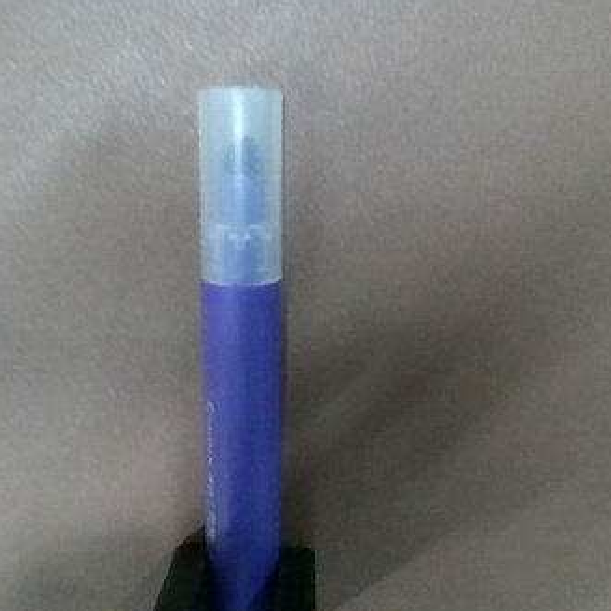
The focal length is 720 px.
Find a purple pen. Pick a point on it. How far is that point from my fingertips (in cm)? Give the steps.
Where the fingertips would meet: at (241, 592), depth ~ 16.4 cm
Purple pen: at (237, 116), depth ~ 12.2 cm
Ahead = object depth - fingertip depth = 12.2 - 16.4 = -4.2 cm
Right of the fingertips ~ 0.2 cm
Down from the fingertips ~ -9.7 cm
Distance = sqrt(ahead**2 + right**2 + down**2) = sqrt((-4.2)**2 + 0.2**2 + (-9.7)**2) = 10.6 cm
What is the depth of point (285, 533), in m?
0.151
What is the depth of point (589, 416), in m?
0.148
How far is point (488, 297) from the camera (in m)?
0.142
